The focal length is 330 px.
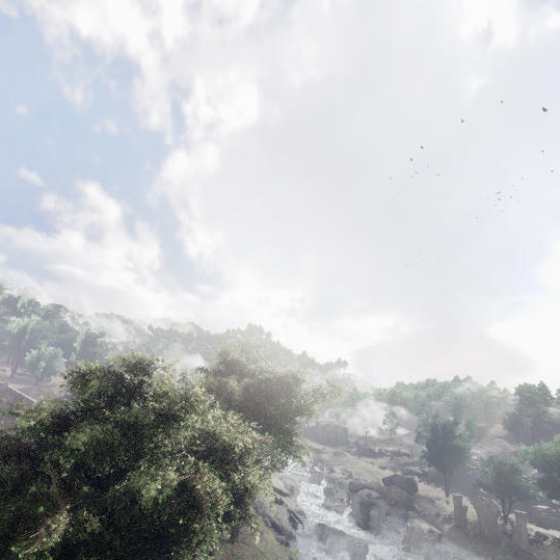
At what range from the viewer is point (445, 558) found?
118 feet

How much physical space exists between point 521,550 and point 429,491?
26.3 metres

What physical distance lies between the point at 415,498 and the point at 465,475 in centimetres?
2154

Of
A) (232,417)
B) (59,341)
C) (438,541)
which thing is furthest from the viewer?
(59,341)

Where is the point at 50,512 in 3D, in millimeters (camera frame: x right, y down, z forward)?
(-4613, 4721, 6383)

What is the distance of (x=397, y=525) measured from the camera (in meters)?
41.9

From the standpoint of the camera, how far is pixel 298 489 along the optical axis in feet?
160

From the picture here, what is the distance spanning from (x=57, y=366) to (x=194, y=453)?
5981 cm

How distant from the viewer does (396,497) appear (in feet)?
150

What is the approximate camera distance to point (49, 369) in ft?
190

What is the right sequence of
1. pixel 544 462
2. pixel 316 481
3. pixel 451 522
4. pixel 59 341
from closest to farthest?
pixel 451 522 < pixel 544 462 < pixel 316 481 < pixel 59 341

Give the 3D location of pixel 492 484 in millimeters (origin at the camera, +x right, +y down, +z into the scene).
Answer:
(29828, 28950, 44585)

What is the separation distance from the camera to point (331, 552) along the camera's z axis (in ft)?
111

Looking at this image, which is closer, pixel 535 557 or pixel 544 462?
pixel 535 557

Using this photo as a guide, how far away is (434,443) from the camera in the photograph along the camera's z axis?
5760 cm

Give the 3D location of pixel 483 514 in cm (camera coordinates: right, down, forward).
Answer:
(2427, 2821, 3769)

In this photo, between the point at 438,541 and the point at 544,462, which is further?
the point at 544,462

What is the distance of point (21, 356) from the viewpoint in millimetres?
66901

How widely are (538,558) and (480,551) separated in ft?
18.4

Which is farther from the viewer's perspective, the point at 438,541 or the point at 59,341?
the point at 59,341

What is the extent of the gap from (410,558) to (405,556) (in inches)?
33.5

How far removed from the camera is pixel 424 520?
42748 mm

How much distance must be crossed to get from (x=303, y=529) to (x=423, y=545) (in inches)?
602
